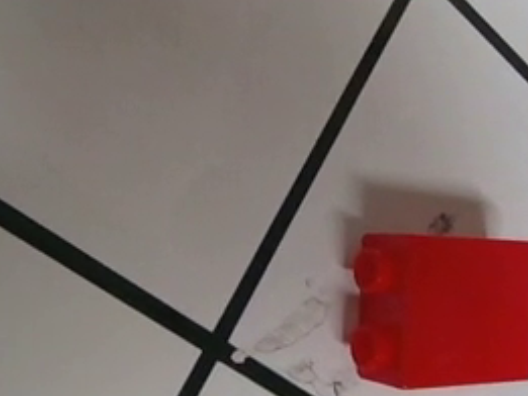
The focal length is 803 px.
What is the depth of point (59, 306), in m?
0.140
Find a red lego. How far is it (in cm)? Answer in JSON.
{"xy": [446, 310], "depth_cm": 16.7}
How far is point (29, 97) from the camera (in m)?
0.138
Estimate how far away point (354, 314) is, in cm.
17.3
